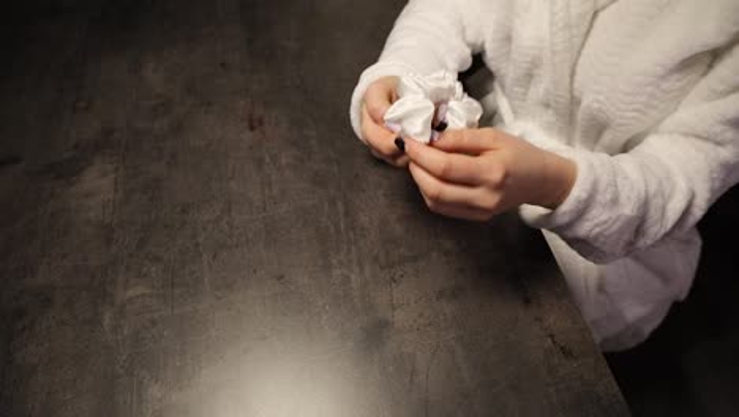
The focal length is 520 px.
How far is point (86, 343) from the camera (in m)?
0.512
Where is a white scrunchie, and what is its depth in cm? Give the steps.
Location: (430, 105)
Edge pixels: (386, 112), (479, 103)
Apparent size = √((479 - 386)² + (112 - 103)²) = 93 px
Physical size ≈ 9.0 cm
Distance from the camera = focal length × physical size / apparent size = 520 × 9.0 / 93 = 50.3 cm
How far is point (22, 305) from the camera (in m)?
0.541
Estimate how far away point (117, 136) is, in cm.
68.8
